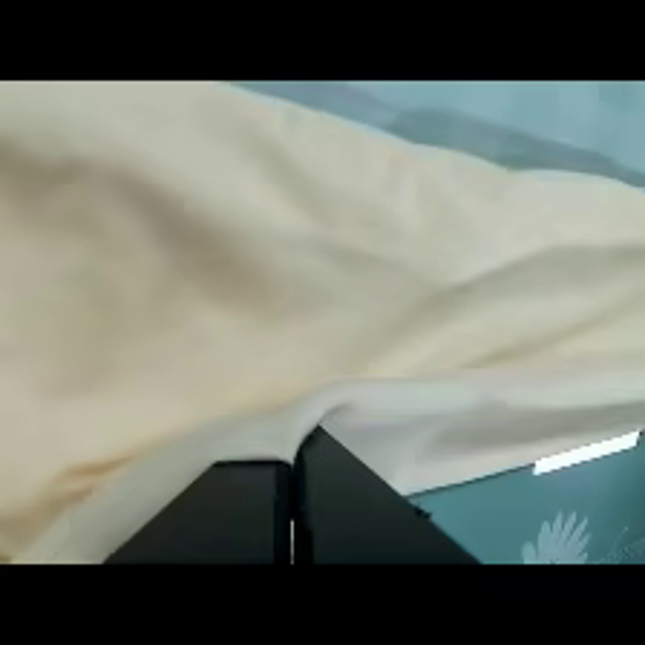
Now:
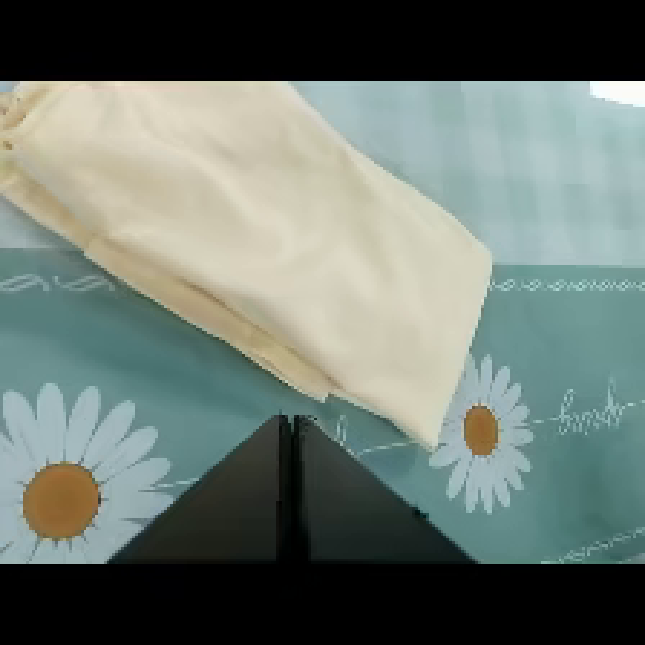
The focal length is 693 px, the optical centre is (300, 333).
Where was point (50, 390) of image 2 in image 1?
out of view
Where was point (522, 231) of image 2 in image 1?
out of view
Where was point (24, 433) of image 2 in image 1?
out of view
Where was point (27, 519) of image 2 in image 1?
out of view
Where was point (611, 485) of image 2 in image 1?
out of view
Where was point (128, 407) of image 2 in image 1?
out of view
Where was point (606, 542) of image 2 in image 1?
out of view
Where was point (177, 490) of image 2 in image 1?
out of view
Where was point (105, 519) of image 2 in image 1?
out of view
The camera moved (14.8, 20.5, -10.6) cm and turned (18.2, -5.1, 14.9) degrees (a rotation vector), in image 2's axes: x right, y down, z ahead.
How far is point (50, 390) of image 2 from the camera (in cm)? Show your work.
In image 1: out of view, so can't triangulate
Depth ≈ 34.9 cm
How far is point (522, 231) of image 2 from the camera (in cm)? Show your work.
In image 1: out of view, so can't triangulate
Depth ≈ 59.0 cm
